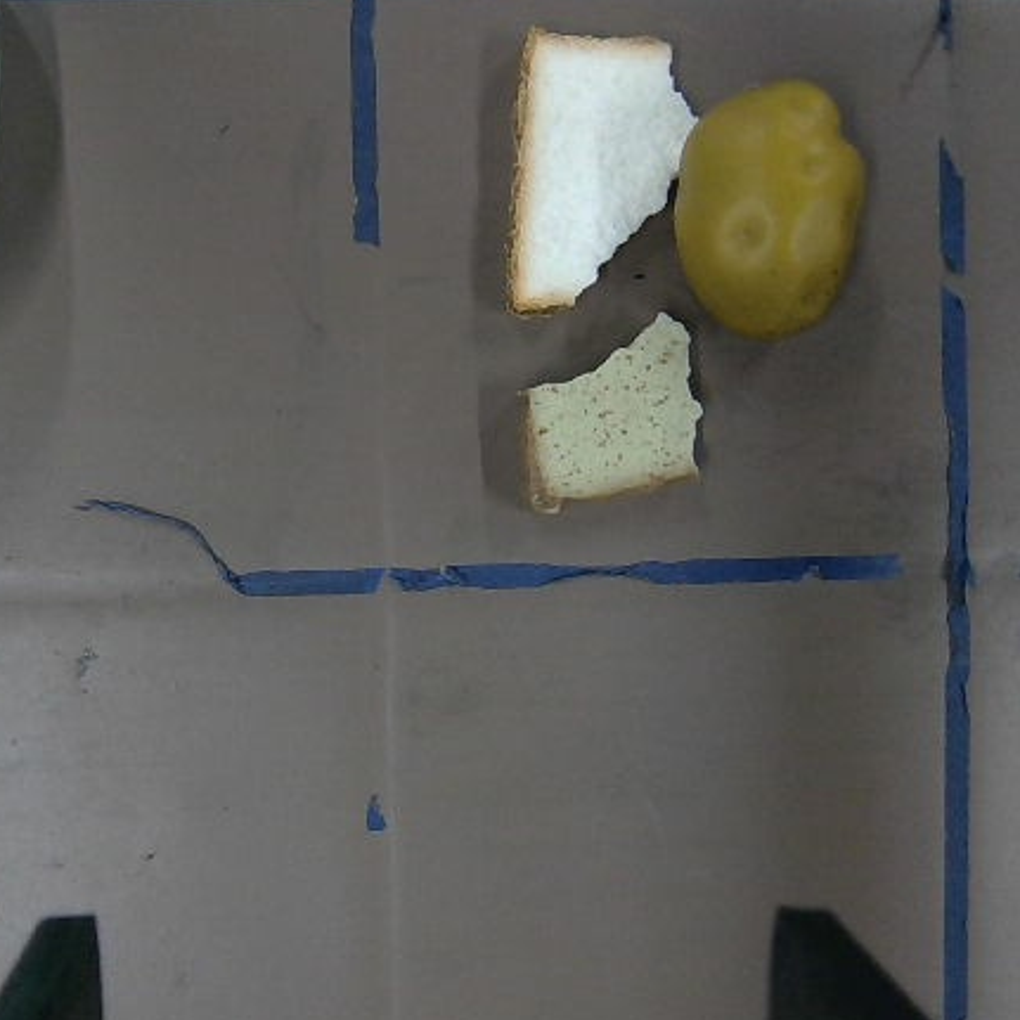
At its longest, the bread at (607,121) measures roughly 90 mm.
The bread at (607,121) is approximately 61 mm in width.
